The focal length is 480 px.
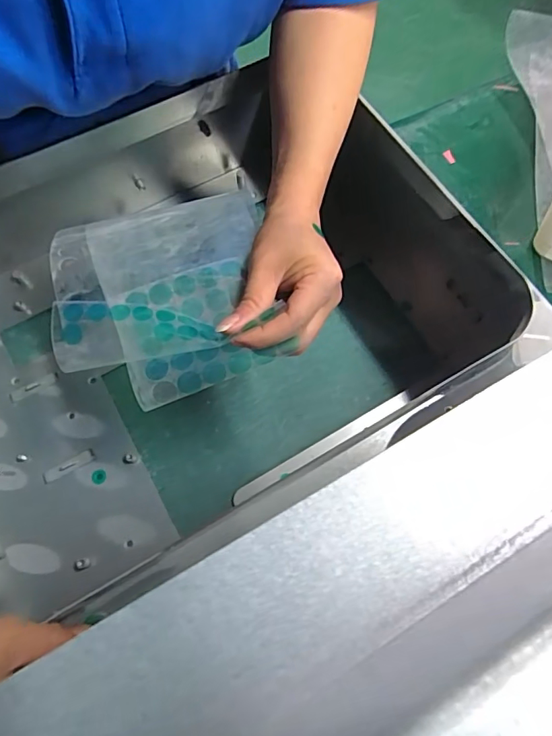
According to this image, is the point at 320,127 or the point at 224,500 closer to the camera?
the point at 320,127

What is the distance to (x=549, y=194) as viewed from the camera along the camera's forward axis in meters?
0.517

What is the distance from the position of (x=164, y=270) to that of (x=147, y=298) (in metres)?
0.022

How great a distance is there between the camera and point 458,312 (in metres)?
0.428

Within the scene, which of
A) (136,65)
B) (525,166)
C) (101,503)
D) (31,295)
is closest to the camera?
(136,65)

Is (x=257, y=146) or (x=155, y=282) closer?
(x=155, y=282)

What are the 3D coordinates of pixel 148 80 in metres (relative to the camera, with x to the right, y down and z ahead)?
(-0.072, -0.162, 0.273)

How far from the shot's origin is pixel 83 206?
488mm

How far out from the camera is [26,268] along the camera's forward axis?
47.4 cm

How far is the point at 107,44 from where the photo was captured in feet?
0.772

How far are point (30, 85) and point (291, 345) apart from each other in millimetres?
190

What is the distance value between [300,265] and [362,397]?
0.172 meters

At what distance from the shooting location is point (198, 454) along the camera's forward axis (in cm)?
40.6

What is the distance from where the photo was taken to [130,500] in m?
0.388

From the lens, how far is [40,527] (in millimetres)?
379

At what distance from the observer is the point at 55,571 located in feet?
1.207

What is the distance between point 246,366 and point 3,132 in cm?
26.7

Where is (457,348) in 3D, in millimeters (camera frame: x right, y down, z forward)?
(162, -17, 432)

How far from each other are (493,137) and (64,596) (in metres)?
0.613

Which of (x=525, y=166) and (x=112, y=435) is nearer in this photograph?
(x=112, y=435)

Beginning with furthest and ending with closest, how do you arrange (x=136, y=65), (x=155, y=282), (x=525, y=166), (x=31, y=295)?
(x=525, y=166)
(x=31, y=295)
(x=155, y=282)
(x=136, y=65)

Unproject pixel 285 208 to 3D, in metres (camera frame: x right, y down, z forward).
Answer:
(0.006, -0.102, 0.308)

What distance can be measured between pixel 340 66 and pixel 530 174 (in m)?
0.293
